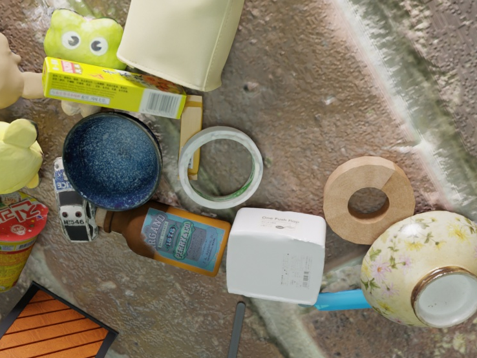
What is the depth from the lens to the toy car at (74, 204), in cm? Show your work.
Edges: (61, 157), (78, 242)
Real span parallel to the image plane ≈ 10.6 cm
Apparent span = √((78 − 61)² + (242 − 157)²) = 87 px
Focal length ≈ 590 px
Distance from the camera = focal length × real span / apparent span = 590 × 10.6 / 87 = 71.9 cm
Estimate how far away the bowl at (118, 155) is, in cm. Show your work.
Edges: (62, 161), (162, 161)
Real span parallel to the image plane ≈ 11.3 cm
Apparent span = 162 − 62 = 100 px
Distance from the camera = focal length × real span / apparent span = 590 × 11.3 / 100 = 66.7 cm
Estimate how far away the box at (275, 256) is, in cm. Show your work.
Edges: (226, 256), (324, 256)
Real span parallel to the image plane ≈ 11.6 cm
Apparent span = 324 − 226 = 98 px
Distance from the camera = focal length × real span / apparent span = 590 × 11.6 / 98 = 69.8 cm
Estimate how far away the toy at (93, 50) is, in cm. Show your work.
Edges: (68, 9), (68, 115)
Real span parallel to the image plane ≈ 11.6 cm
Apparent span = 115 − 9 = 106 px
Distance from the camera = focal length × real span / apparent span = 590 × 11.6 / 106 = 64.6 cm
